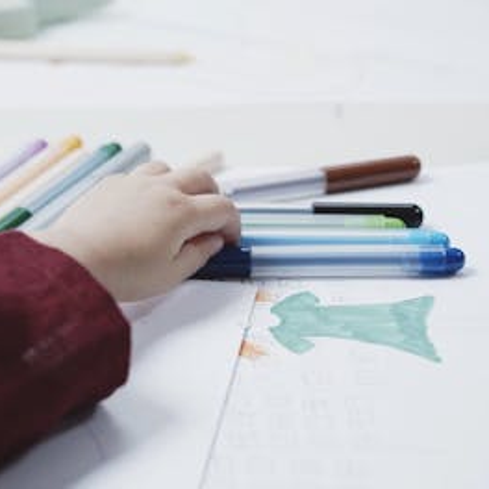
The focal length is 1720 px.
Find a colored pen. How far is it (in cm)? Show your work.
Position in the image: (332, 262)
Endpoints: (193, 276), (463, 260)
Apparent size = sqrt((463 - 193)^2 + (276 - 260)^2) = 270 px
Real size ≈ 13.4 cm
Distance = focal length * real size / apparent size = 1720 * 13.4 / 270 = 85.4 cm
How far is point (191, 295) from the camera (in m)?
0.844
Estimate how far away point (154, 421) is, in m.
0.757
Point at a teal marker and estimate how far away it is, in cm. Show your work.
Position in the image: (341, 238)
Endpoints: (241, 236), (449, 238)
Apparent size = sqrt((449 - 241)^2 + (238 - 236)^2) = 208 px
Real size ≈ 10.4 cm
Distance = focal length * real size / apparent size = 1720 * 10.4 / 208 = 86.0 cm
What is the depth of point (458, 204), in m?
0.907
